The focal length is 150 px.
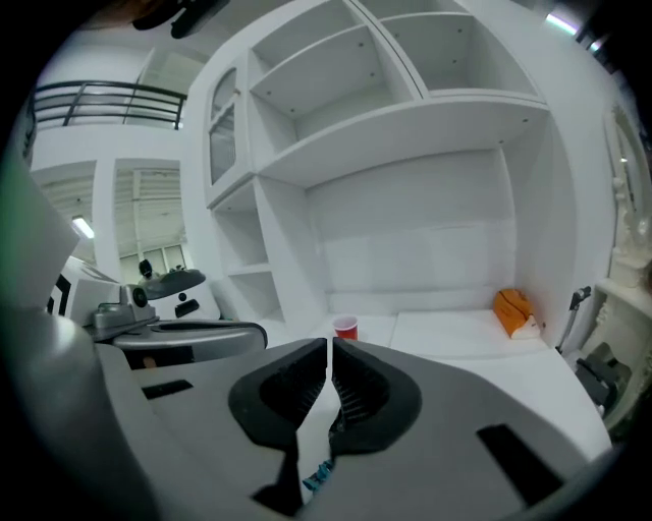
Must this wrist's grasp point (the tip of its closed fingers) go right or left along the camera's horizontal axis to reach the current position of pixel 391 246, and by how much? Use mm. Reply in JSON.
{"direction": "right", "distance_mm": 220}

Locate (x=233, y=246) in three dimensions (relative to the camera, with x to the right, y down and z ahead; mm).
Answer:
(-395, -61, 577)

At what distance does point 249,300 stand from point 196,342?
0.62 metres

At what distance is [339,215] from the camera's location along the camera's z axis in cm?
56.0

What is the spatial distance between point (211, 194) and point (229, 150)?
7.01 inches

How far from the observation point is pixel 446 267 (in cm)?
43.5

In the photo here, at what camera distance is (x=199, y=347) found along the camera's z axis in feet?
0.24

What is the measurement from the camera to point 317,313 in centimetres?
57.5

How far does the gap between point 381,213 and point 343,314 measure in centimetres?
42.3

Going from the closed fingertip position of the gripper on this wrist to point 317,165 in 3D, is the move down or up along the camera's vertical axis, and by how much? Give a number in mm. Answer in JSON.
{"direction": "up", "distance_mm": 328}

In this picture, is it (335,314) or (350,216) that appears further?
(335,314)

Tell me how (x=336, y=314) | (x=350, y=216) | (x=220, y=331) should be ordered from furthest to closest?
1. (x=336, y=314)
2. (x=350, y=216)
3. (x=220, y=331)

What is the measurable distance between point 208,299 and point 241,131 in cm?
107.7

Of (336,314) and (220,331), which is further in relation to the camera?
(336,314)

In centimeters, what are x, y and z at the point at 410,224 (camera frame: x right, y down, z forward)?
(26.3, -12.1, 46.2)

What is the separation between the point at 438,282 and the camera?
45.4 centimetres

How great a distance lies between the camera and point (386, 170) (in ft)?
1.48

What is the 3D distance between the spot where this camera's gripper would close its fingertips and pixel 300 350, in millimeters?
23

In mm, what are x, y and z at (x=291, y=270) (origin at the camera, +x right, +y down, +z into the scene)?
(-116, 27, 470)

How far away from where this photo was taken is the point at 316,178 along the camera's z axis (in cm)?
49.9

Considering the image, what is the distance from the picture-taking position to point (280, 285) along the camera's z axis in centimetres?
42.6

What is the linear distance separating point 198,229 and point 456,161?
1815 mm

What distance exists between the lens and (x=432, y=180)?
39.8 centimetres

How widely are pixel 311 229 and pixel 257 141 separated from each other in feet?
1.16

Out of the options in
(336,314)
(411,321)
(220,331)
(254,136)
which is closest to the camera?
(220,331)

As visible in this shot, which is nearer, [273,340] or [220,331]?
[220,331]

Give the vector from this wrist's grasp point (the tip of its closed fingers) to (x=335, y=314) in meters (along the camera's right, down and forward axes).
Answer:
(0.033, 0.171, 0.518)
